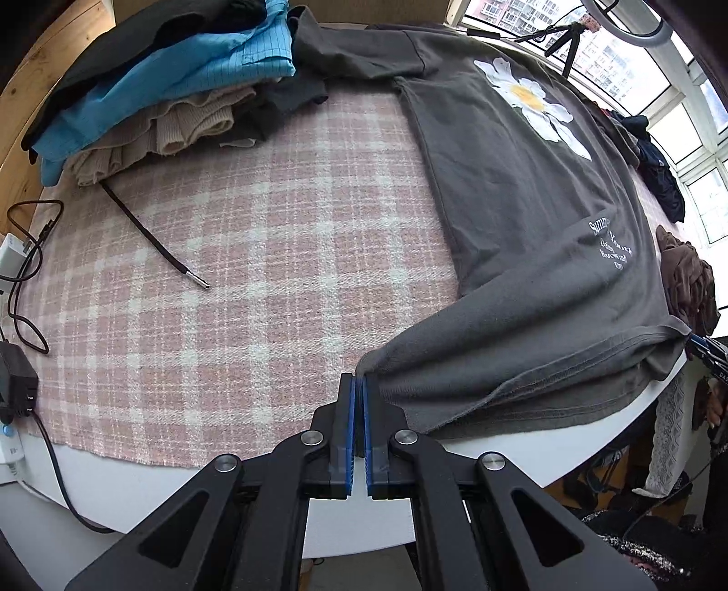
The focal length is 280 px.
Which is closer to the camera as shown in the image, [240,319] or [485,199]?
[240,319]

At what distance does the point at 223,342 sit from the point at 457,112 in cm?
28.0

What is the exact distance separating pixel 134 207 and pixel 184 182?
0.159ft

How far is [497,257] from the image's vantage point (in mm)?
177

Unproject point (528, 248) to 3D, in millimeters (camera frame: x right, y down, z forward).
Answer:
(126, -44, 182)

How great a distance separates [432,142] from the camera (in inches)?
7.77

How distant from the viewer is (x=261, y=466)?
0.221 ft

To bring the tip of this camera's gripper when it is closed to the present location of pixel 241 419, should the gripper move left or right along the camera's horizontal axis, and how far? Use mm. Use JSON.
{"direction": "left", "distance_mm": 67}

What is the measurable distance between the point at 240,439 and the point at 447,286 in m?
0.156

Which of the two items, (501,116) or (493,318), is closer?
(493,318)

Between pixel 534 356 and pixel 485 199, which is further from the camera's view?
pixel 485 199

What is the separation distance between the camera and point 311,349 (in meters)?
0.152

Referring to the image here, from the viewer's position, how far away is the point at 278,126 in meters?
0.182

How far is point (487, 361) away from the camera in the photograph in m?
0.141

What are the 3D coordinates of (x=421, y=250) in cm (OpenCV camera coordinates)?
(3.8, -3.6, 17.5)

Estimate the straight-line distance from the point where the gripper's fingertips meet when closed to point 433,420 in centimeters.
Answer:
4.4

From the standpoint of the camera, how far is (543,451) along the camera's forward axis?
0.150 m

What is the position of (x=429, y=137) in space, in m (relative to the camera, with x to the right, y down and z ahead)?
(0.057, -0.142, 0.199)

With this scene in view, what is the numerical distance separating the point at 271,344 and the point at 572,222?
0.905ft

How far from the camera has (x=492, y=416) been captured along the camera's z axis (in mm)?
149

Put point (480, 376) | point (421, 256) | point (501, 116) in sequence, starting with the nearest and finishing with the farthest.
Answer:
point (480, 376) < point (421, 256) < point (501, 116)

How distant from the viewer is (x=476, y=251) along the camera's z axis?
0.175 meters

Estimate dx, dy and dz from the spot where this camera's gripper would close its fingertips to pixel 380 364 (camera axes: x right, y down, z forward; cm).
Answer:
(0.9, -0.6, 0.6)

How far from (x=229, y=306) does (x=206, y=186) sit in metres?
0.094

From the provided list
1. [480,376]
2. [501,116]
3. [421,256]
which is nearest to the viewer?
[480,376]

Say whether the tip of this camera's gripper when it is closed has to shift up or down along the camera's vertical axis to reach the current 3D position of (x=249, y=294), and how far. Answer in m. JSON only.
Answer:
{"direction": "up", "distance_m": 0.042}

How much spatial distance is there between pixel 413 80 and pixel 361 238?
0.209m
